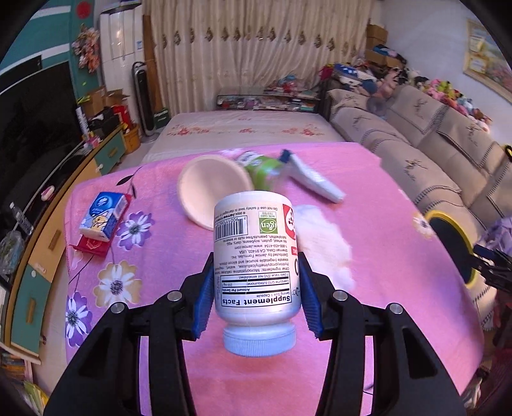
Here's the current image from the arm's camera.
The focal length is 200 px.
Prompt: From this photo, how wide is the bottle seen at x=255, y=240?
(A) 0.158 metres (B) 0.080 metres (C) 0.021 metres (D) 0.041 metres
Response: (D) 0.041 metres

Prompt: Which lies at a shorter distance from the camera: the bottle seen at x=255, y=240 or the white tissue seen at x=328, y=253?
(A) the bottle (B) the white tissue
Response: (A) the bottle

